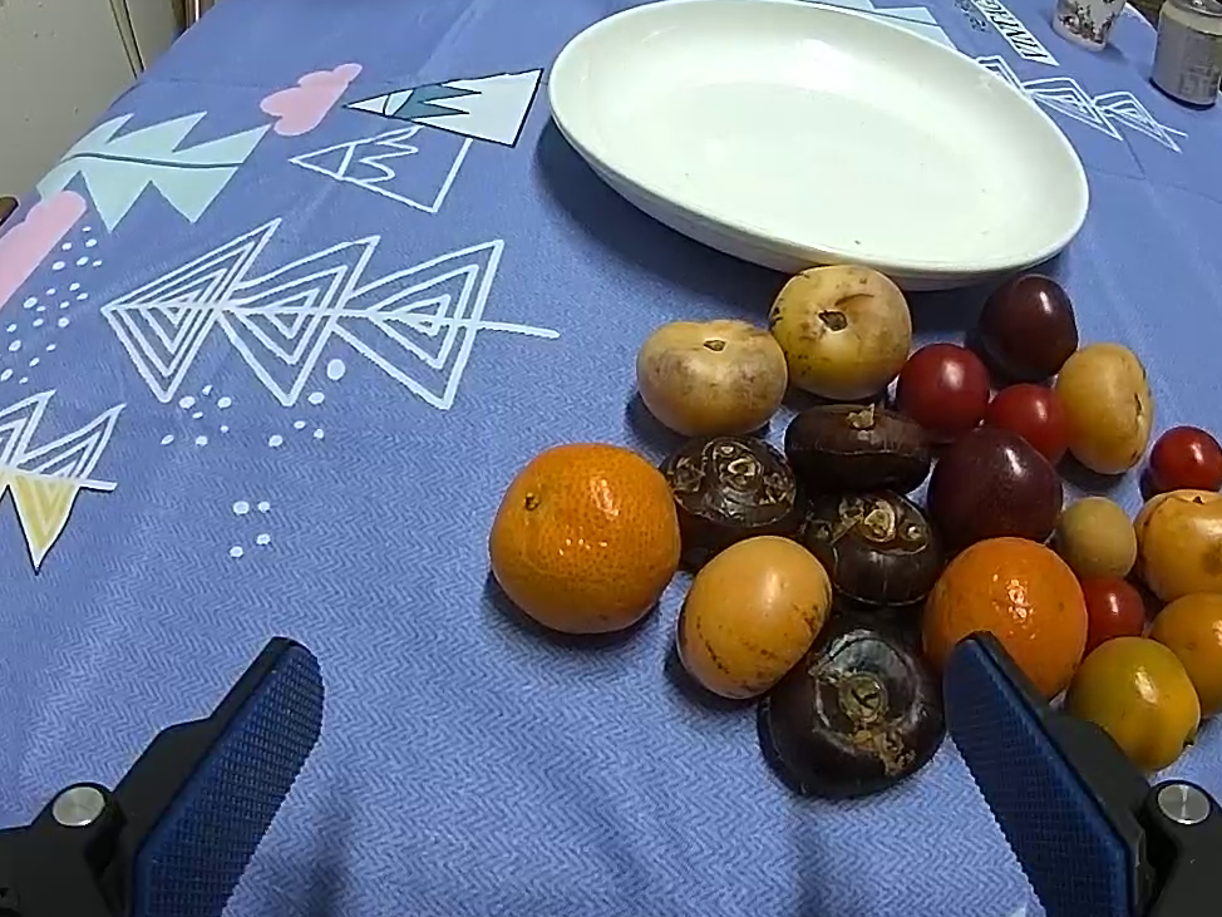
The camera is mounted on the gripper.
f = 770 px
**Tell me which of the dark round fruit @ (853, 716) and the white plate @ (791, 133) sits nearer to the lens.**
the dark round fruit

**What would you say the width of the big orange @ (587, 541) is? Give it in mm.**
approx. 45 mm

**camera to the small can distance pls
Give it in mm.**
approx. 441 mm

